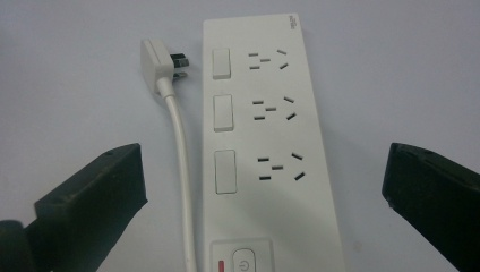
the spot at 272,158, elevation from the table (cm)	2.5
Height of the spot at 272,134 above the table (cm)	2.5
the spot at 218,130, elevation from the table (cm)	2.5
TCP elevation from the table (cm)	8.3
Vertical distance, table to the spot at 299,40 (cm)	2.5
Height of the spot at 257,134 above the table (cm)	2.5
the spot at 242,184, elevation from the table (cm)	2.5
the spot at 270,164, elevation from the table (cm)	2.5
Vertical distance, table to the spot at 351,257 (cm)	0.0
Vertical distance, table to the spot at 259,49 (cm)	2.4
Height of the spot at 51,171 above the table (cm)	0.0
